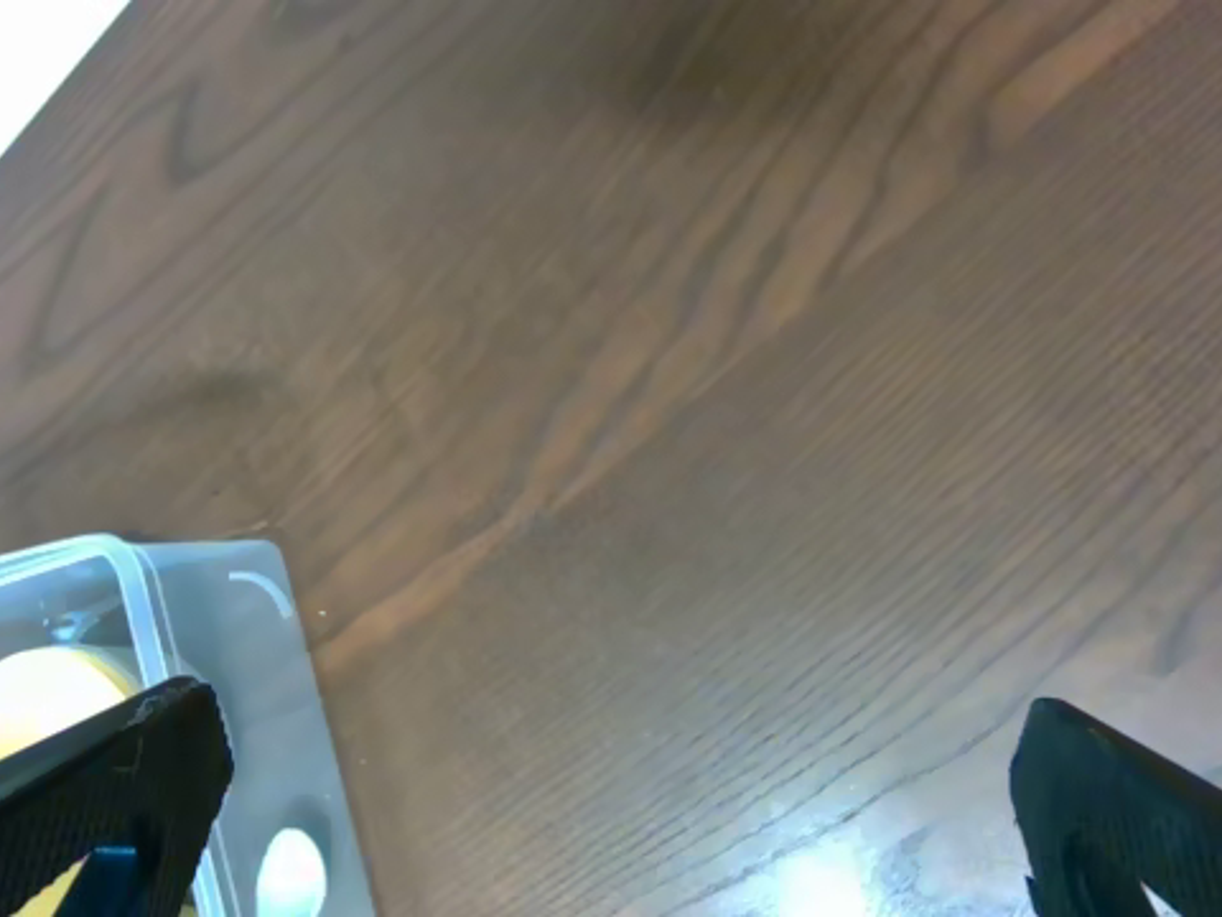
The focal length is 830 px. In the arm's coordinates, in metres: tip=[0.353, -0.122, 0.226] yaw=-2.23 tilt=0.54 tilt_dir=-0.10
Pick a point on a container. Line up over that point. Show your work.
Container: pixel (184, 607)
Going straight down, the gripper lands at: (794, 560)
Error right in the picture ≈ -0.219 m
Error up in the picture ≈ -0.019 m
Picture right, in the arm's axes = (cos(yaw), sin(yaw)) = (cos(-2.23), sin(-2.23)) = (-0.612, -0.790)
Picture up, in the arm's axes = (-sin(yaw), cos(yaw)) = (0.790, -0.612)
Move = error right × picture right + error up × picture up = -0.219 × (-0.612, -0.790) + (-0.019) × (0.790, -0.612) = (0.119, 0.185) m
Target = tip + move = (0.353, -0.122) + (0.119, 0.185) = (0.472, 0.063) m
Length of the move = √(0.119² + 0.185²) = 0.220 m
Lined up to begin with (within 0.02 m)? 0.220 ≥ 0.02, so no
